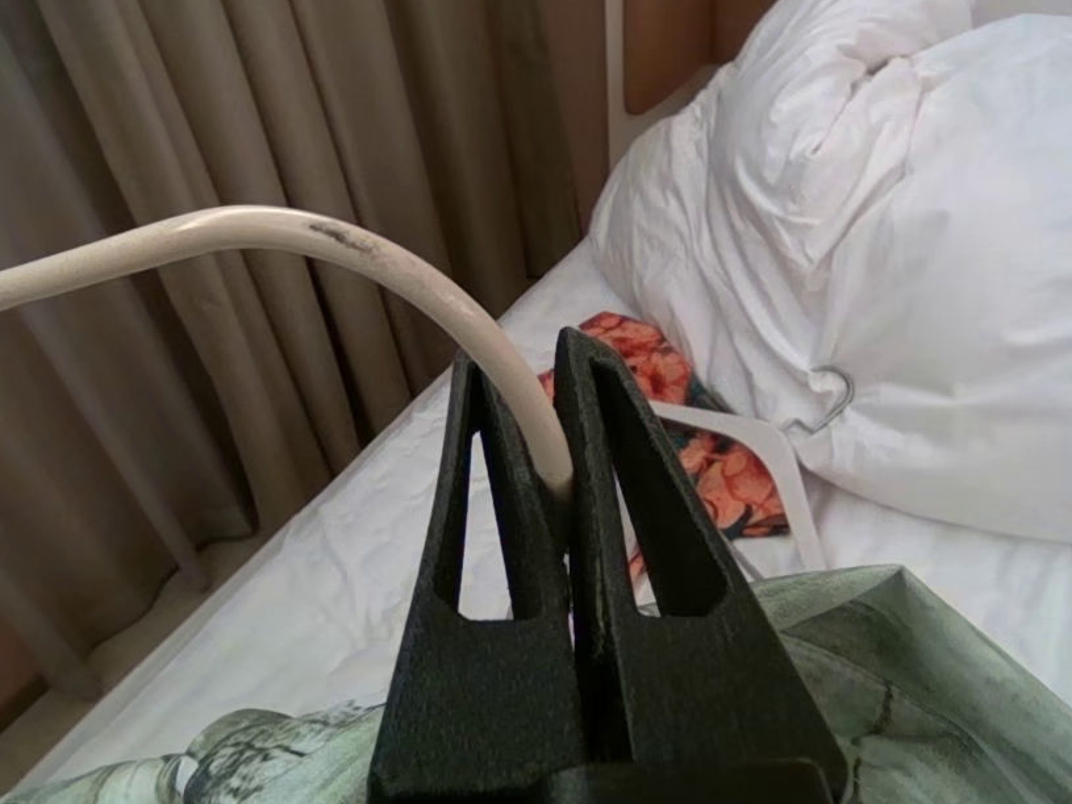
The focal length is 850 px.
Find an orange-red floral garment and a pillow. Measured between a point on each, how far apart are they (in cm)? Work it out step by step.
Orange-red floral garment: at (728, 473), depth ≈ 102.4 cm
Pillow: at (979, 225), depth ≈ 85.9 cm
Offset in the image plane ≈ 34.2 cm
Depth offset = 102.4 − 85.9 = 16.5 cm
Total distance = √(offset in the image plane² + depth offset²) = √(34.2² + 16.5²) = 38.0 cm
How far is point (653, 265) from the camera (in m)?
1.231
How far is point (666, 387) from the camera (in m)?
1.126
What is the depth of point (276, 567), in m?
1.080
